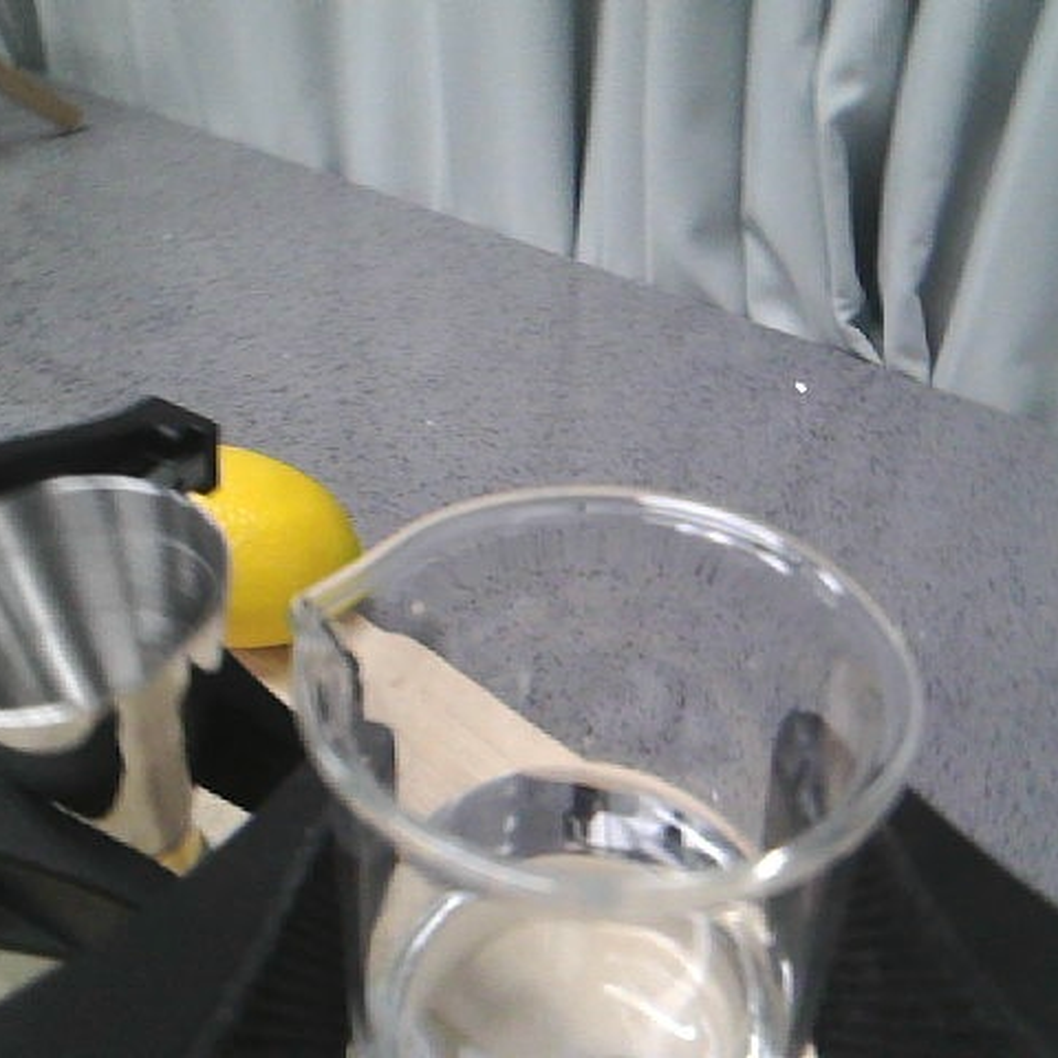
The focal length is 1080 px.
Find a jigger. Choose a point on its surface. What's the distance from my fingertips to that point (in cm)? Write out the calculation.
Where the fingertips would meet: at (601, 798), depth ≈ 11.7 cm
Jigger: at (54, 616), depth ≈ 17.1 cm
Forward = object depth − fingertip depth = 17.1 − 11.7 = 5.4 cm
Right of the fingertips ≈ -8.6 cm
Down from the fingertips ≈ -1.4 cm
Total distance = √(forward² + right² + down²) = √(5.4² + (-8.6)² + (-1.4)²) = 10.3 cm
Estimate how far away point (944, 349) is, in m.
0.565
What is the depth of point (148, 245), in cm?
64.2
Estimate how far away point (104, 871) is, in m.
0.154
